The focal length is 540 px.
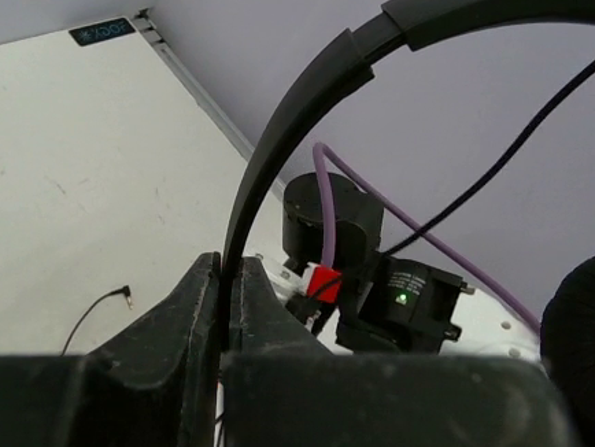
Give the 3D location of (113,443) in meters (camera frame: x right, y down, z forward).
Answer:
(-0.016, 0.019, 0.047)

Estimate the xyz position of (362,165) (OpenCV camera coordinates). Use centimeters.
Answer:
(9.5, -8.7, 81.0)

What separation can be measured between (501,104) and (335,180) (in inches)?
14.10

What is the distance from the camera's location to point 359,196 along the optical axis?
389 millimetres

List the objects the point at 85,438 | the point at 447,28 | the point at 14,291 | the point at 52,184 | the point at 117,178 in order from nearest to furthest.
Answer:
1. the point at 85,438
2. the point at 447,28
3. the point at 14,291
4. the point at 52,184
5. the point at 117,178

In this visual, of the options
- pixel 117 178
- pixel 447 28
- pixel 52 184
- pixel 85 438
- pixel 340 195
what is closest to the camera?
pixel 85 438

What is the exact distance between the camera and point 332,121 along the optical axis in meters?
0.804

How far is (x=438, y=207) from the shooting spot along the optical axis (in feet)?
2.537

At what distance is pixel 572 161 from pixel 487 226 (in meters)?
0.140

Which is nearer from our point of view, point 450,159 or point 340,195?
point 340,195

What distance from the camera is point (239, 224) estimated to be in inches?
4.72

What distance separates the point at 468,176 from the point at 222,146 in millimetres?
359

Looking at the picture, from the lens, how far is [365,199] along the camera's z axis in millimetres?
387

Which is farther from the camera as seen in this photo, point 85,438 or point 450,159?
point 450,159

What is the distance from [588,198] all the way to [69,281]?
2.015ft

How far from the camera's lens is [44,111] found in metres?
0.686

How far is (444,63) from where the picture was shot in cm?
67.6

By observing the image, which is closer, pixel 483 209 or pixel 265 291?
pixel 265 291

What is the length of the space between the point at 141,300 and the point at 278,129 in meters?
0.572

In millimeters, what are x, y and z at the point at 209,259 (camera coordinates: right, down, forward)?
(-23, 9, 139)

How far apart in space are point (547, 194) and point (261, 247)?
1.223 ft

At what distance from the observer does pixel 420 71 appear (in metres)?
0.697

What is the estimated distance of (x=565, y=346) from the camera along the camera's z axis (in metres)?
0.178
